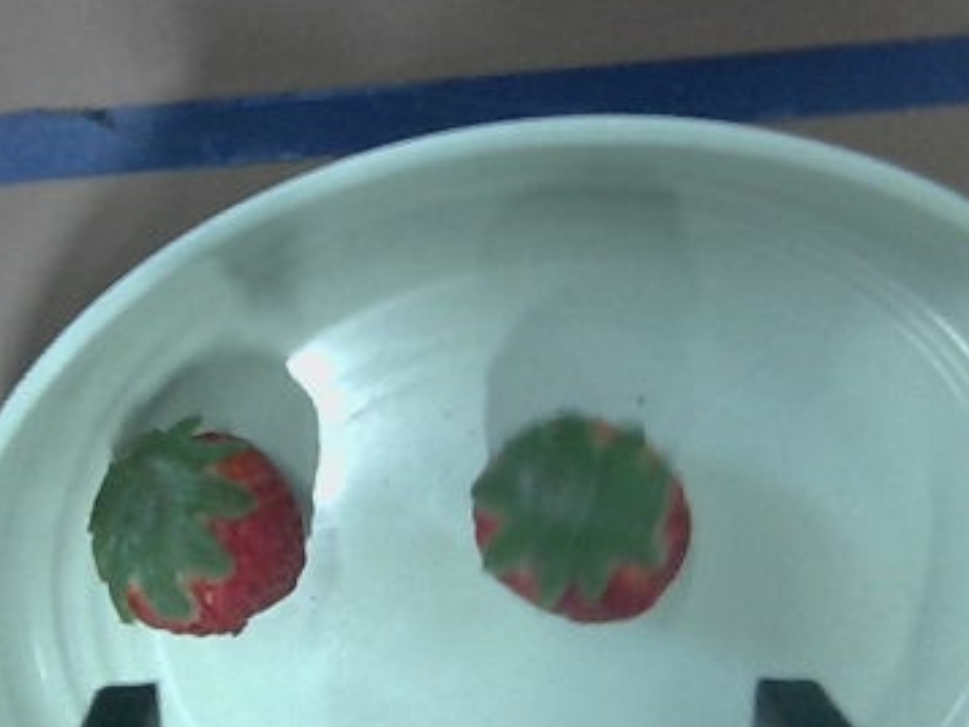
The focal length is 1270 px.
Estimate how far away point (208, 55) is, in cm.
17.2
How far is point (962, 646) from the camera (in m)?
0.213
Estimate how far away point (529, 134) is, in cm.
15.0
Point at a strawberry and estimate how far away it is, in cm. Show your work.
Location: (197, 524)
Edge pixels: (197, 420), (197, 633)
Apparent span = 633 - 420 = 213 px
Physical span ~ 3.2 cm
Distance from the camera = focal length * physical span / apparent span = 1270 * 3.2 / 213 = 19.1 cm
